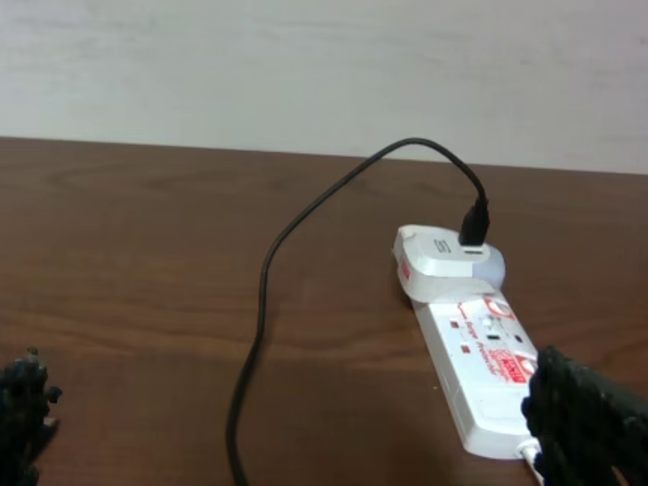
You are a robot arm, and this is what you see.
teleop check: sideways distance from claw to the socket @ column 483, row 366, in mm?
Right by 124 millimetres.
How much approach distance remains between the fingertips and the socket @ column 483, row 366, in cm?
16.0 centimetres.
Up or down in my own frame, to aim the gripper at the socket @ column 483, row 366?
Down.
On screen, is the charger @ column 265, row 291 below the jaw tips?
No.
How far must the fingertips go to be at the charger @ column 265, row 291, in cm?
29.0 centimetres.
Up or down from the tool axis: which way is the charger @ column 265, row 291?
Down.
